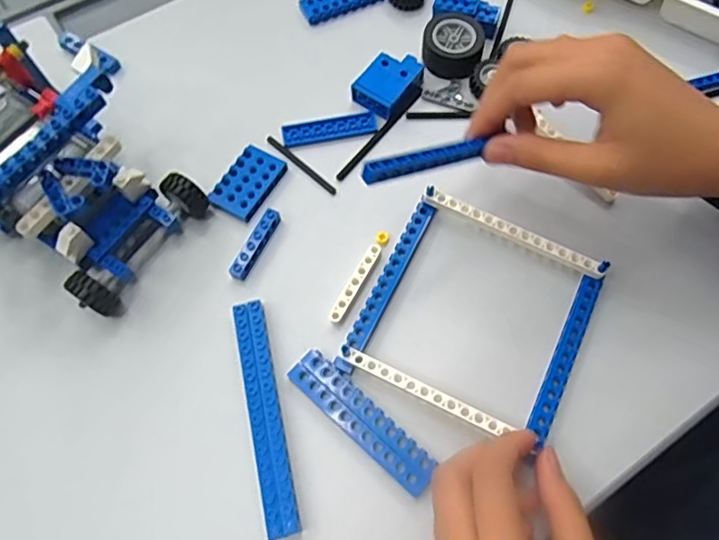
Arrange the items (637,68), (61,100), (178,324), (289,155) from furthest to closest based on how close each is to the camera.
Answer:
1. (289,155)
2. (178,324)
3. (61,100)
4. (637,68)

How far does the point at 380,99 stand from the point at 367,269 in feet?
0.399

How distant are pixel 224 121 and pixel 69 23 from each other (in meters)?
0.145

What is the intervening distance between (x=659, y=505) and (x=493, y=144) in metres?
0.282

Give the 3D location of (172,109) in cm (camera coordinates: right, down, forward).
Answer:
(-13.1, -11.3, 41.9)

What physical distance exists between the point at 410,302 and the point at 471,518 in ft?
0.431

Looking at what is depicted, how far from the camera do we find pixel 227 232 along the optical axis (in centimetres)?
37.0

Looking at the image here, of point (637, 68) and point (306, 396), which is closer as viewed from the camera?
point (637, 68)

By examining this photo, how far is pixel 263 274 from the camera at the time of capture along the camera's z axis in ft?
1.181

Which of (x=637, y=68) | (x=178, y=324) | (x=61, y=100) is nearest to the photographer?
(x=637, y=68)

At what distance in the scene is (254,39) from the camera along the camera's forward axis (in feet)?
1.446

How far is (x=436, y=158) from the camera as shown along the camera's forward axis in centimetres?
30.2

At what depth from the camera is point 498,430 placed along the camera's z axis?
30.1 cm

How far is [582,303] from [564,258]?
2.9 cm

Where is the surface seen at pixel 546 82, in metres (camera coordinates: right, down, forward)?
(0.093, -0.093, 0.284)

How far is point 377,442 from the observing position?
0.311 meters

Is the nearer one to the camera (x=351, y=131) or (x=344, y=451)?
(x=344, y=451)

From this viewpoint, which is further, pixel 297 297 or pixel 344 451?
pixel 297 297

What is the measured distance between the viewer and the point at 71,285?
33.1 centimetres

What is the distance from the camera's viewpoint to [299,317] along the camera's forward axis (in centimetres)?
34.7

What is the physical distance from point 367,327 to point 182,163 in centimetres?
17.6

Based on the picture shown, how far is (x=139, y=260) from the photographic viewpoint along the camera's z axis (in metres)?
0.367

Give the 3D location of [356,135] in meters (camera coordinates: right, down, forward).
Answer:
(-0.002, -0.091, 0.396)
